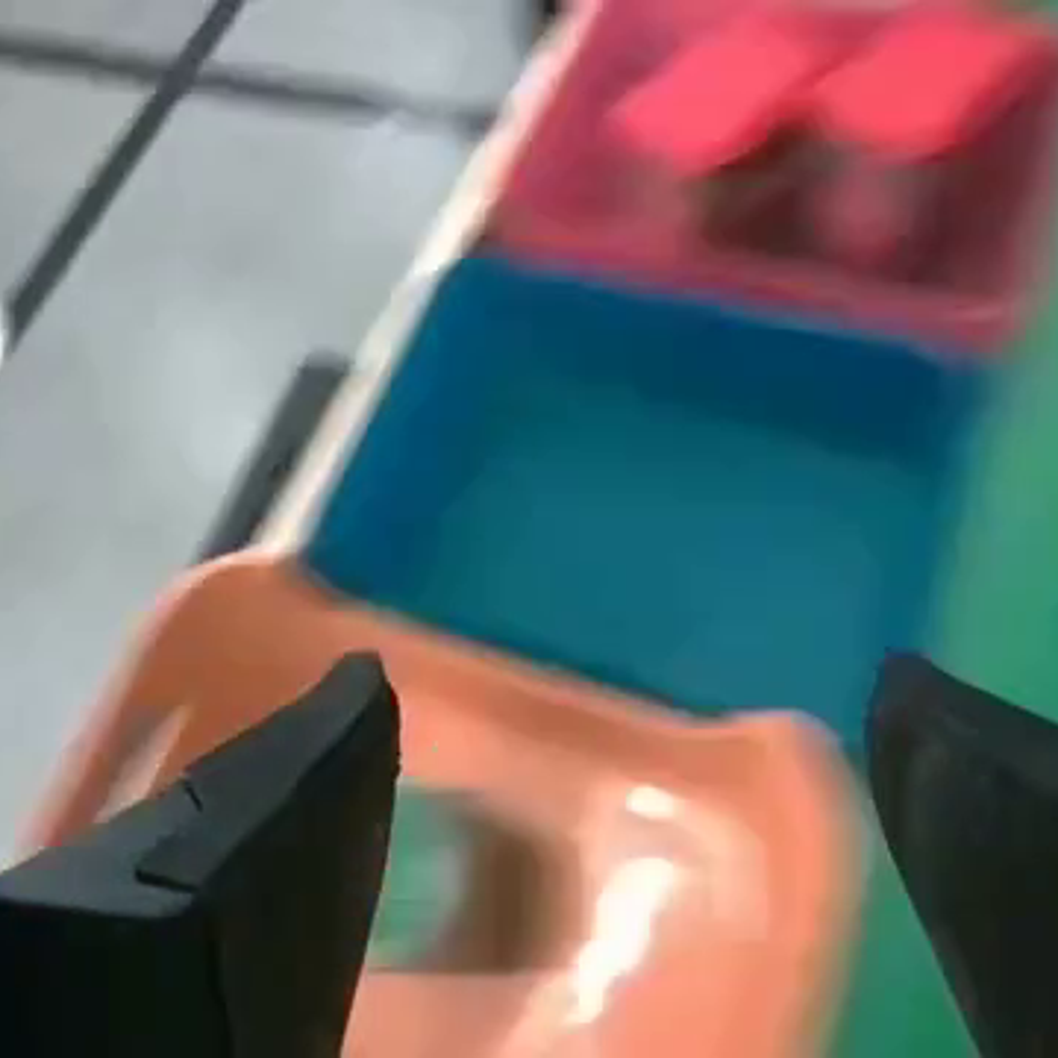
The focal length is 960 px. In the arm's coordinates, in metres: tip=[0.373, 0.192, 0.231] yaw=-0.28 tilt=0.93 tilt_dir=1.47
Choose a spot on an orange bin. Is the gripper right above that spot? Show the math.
Orange bin: pixel (562, 883)
Where the gripper would land: (739, 962)
Error right in the image: about -0.052 m
Error up in the image: about 0.026 m
Image right, in the arm's axes = (cos(yaw), sin(yaw)) = (cos(-0.28), sin(-0.28)) = (0.961, -0.276)
Image up, in the arm's axes = (-sin(yaw), cos(yaw)) = (0.276, 0.961)
Move = error right * image right + error up * image up = -0.052 * (0.961, -0.276) + 0.026 * (0.276, 0.961) = (-0.043, 0.039) m
Target = tip + move = (0.373, 0.192) + (-0.043, 0.039) = (0.330, 0.231) m
Length of the move = sqrt((-0.043)^2 + 0.039^2) = 0.058 m
Lined up (within 0.02 m)? 0.058 >= 0.02, so no
